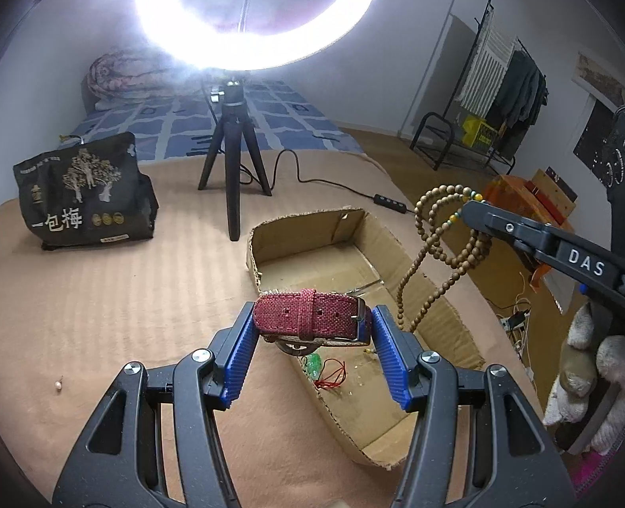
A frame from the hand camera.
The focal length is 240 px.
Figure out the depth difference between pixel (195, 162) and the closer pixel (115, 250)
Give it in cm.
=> 16.4 cm
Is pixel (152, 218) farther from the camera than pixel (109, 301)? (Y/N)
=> Y
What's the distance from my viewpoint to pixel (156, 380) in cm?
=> 6.5 cm
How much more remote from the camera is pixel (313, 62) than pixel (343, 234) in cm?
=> 85.5 cm
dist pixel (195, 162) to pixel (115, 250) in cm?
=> 24.4 cm
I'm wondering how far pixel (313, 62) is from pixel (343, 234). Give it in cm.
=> 145.3 cm
